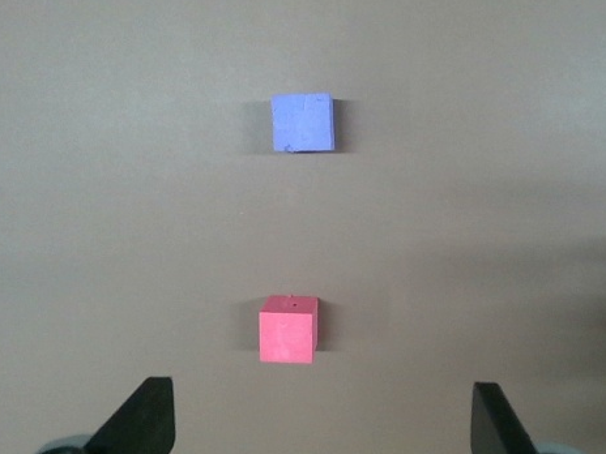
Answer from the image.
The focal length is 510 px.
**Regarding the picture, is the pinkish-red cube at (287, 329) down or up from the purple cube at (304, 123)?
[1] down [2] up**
[1] down

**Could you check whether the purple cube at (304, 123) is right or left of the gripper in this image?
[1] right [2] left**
[2] left

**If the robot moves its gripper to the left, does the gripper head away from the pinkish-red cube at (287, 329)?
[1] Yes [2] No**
[2] No

